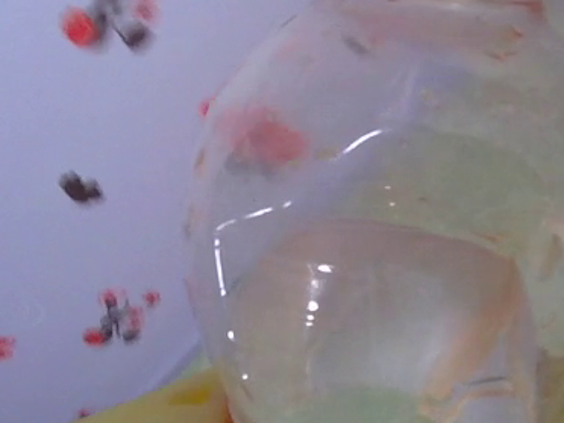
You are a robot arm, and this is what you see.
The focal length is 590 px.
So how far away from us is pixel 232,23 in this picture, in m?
Around 0.506 m.
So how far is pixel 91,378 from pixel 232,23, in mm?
It's about 523 mm.
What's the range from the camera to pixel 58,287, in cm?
69.0 cm.
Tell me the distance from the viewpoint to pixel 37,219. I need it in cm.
61.9 cm from the camera.
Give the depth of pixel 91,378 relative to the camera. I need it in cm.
I'd estimate 81.5 cm.
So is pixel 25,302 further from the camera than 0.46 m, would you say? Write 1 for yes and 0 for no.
1
